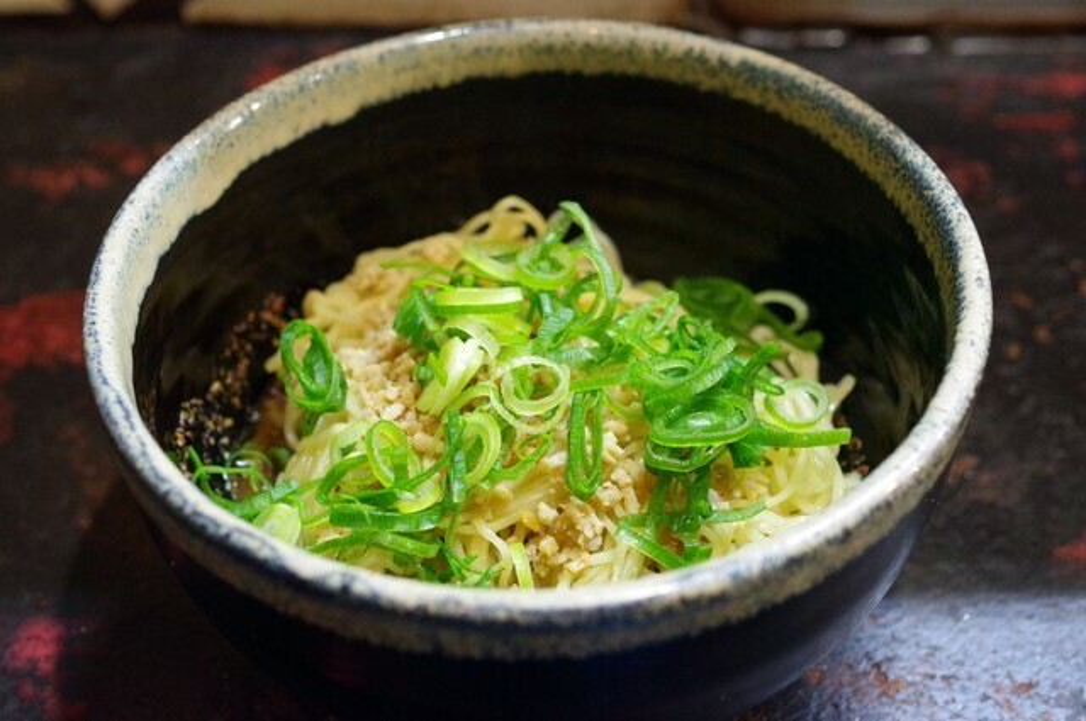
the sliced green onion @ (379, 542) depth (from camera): 35.2 cm.
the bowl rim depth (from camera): 29.6 cm.
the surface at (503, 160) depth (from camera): 43.0 cm.
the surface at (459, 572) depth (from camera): 35.2 cm.
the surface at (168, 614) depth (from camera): 38.9 cm.
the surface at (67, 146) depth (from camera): 51.5 cm.
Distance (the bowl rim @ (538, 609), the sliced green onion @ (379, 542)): 6.4 cm.
